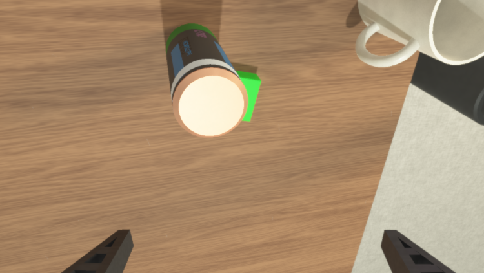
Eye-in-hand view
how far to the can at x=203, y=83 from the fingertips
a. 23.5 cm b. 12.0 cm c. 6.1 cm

b

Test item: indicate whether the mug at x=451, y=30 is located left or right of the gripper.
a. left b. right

b

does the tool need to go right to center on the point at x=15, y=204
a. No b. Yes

a

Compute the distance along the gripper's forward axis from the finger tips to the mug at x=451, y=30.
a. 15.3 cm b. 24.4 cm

b

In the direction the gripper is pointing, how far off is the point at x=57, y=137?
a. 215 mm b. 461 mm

a

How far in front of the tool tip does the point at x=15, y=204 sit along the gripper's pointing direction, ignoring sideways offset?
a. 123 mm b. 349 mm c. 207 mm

c

